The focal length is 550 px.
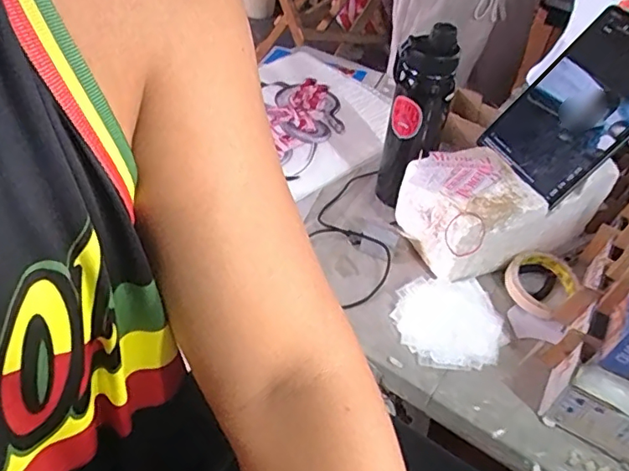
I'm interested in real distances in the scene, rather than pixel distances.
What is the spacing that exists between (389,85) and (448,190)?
1.552ft

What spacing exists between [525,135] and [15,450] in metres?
0.724

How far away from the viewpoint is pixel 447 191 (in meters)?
0.698

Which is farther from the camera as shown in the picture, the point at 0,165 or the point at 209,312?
the point at 209,312

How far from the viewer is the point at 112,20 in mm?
195

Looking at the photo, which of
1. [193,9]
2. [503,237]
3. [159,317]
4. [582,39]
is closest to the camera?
[193,9]

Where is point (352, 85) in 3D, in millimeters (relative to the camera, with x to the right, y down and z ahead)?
(75, -299, 1091)

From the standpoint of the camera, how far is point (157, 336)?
0.926ft

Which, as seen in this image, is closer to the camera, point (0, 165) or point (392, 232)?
point (0, 165)

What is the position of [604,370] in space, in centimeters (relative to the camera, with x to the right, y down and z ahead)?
(30.2, 14.1, 58.3)

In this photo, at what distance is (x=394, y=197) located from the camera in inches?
32.45

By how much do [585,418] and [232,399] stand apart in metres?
0.450

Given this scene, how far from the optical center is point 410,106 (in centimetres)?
72.3

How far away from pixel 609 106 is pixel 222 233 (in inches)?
25.62

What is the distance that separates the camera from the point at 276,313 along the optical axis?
262mm

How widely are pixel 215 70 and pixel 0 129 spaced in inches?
3.41

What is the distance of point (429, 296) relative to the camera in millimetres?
714

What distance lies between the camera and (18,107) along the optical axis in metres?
0.177

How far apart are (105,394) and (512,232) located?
0.571 m

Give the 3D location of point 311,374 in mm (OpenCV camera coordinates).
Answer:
(-1, 70, 278)

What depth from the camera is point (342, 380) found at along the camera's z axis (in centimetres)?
28.4

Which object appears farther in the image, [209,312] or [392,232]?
[392,232]

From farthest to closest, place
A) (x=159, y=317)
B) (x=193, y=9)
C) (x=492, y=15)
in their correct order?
(x=492, y=15)
(x=159, y=317)
(x=193, y=9)
